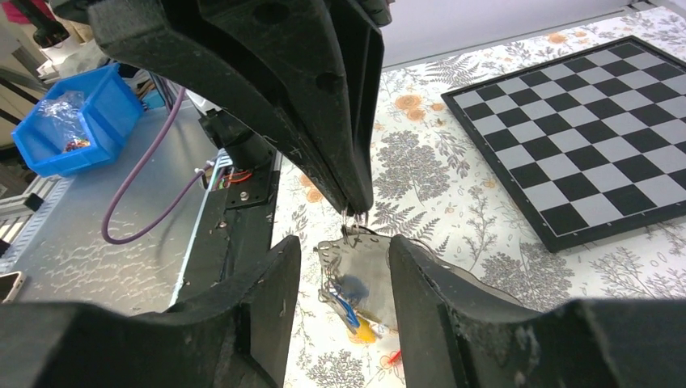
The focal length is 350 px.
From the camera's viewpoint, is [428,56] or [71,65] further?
[71,65]

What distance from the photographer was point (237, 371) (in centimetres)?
6.6

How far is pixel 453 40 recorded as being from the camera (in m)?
0.762

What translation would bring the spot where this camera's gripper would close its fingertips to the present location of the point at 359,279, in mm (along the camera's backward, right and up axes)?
(-17, 7, -20)

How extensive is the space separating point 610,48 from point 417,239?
1.476ft

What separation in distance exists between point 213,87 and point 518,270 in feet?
1.201

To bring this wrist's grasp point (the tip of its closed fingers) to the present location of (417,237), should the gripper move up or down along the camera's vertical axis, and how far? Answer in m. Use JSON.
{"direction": "down", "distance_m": 0.030}

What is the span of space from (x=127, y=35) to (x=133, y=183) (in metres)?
0.676

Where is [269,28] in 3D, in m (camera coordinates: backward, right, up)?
(-0.082, -0.018, 0.040)

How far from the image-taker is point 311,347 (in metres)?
0.371

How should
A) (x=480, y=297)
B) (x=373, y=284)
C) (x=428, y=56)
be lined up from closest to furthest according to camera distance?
(x=480, y=297) < (x=373, y=284) < (x=428, y=56)

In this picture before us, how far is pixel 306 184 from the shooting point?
53.8 centimetres

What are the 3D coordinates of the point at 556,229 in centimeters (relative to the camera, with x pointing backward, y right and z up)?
(-37.0, 22.4, -3.3)

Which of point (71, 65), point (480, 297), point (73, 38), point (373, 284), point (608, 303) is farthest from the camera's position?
point (73, 38)

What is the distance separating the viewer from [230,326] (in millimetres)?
62

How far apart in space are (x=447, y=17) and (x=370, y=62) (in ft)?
2.253

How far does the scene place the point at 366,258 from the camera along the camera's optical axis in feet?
0.543

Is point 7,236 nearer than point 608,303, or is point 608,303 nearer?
point 608,303

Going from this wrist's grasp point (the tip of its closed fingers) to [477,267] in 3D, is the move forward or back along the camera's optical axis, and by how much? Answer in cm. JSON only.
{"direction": "forward", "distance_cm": 23.5}

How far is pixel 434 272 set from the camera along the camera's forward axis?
0.321ft

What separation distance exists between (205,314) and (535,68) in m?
0.634

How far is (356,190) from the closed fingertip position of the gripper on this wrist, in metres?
0.022

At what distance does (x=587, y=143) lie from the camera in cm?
43.4

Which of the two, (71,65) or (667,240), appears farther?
(71,65)

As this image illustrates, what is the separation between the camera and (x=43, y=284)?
21.03 inches

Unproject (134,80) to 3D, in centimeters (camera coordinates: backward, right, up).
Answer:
(-84.9, -51.9, 28.8)

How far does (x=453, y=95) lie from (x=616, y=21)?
1.159ft
